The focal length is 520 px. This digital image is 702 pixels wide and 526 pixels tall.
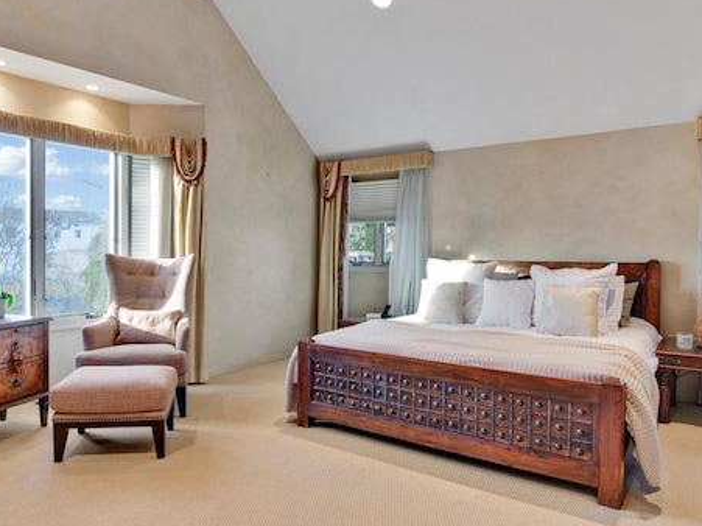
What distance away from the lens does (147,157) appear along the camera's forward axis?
4.59 m

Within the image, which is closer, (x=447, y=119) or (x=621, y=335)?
(x=621, y=335)

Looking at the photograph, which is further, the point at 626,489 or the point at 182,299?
the point at 182,299

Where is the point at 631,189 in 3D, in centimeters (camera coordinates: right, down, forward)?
(232, -63, 449)

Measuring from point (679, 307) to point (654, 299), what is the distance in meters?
0.20

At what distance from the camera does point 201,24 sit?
14.9ft

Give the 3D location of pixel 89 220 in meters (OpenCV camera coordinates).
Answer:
(-2.30, -0.38, 4.34)

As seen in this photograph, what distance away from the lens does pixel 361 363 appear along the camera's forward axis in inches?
133

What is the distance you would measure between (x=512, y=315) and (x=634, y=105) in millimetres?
1972

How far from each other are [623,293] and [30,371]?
14.2 feet

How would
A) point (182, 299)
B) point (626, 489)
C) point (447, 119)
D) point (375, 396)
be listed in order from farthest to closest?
point (447, 119) > point (182, 299) > point (375, 396) > point (626, 489)

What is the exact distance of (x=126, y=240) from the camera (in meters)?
4.57

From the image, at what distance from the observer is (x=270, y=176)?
544 centimetres

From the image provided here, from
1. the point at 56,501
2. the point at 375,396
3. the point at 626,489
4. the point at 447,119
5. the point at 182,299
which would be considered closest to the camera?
the point at 56,501

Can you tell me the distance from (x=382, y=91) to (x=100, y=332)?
328 cm

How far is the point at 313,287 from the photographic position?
615 centimetres

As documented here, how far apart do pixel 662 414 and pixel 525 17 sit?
303 centimetres

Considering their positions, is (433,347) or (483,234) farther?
(483,234)

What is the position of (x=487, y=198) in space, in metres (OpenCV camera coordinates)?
(1.32, -0.64, 5.15)

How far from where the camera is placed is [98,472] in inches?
107

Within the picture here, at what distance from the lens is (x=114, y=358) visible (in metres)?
3.39

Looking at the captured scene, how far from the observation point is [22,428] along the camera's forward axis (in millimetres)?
3337

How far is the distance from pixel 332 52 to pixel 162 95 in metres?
1.59
